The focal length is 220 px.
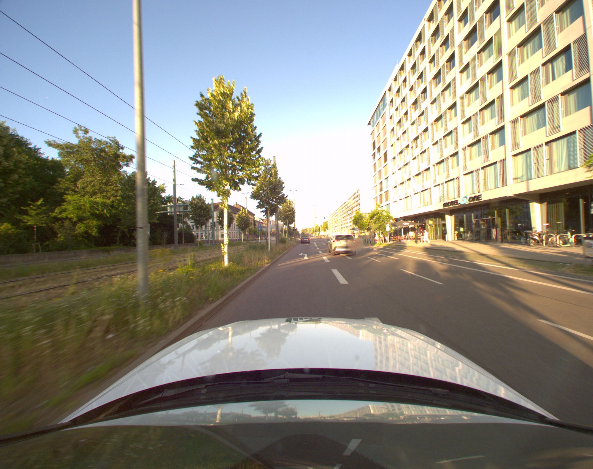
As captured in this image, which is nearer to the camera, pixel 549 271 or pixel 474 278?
pixel 474 278

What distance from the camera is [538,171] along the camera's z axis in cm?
1676

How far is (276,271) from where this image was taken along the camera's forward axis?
30.8ft

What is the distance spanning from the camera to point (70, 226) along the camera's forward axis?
943 inches

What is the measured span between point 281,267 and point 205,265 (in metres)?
3.55

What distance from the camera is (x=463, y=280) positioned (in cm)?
735

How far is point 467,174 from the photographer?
24231mm

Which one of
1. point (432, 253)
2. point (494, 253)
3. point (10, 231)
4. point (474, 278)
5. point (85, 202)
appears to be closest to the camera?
point (474, 278)

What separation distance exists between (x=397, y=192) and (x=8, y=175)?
148 feet

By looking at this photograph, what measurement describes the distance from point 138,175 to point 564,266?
1525cm

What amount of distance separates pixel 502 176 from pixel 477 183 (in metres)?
2.87

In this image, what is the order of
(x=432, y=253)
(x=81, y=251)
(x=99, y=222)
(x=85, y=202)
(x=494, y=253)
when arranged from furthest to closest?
(x=99, y=222) → (x=85, y=202) → (x=81, y=251) → (x=432, y=253) → (x=494, y=253)

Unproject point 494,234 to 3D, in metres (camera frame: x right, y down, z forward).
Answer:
(24.79, 0.16, 28.41)

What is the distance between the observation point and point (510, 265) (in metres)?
10.7

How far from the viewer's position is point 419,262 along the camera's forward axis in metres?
12.4

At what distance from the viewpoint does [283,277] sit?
8194 millimetres

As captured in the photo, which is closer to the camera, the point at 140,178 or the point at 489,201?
the point at 140,178

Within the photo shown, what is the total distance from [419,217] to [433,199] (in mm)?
9399

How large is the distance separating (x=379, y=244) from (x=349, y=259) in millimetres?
19145

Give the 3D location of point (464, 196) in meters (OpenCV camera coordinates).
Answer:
(17.84, -3.94, 24.23)

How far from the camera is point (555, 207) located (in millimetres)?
37287

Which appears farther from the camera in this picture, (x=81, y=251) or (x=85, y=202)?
(x=85, y=202)

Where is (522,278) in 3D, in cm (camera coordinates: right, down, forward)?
(769, 153, 768)
